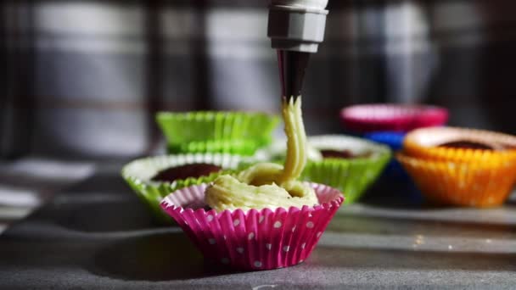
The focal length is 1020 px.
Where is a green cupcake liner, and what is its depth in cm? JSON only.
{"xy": [335, 167], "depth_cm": 48.7}
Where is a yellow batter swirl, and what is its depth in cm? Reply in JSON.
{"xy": [269, 175], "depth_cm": 40.9}
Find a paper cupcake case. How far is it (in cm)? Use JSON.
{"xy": [253, 230], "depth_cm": 38.2}
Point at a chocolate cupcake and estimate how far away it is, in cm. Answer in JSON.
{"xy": [186, 172], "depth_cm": 46.1}
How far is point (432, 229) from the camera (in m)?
0.46
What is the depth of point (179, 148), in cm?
53.6
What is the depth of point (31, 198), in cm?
59.3
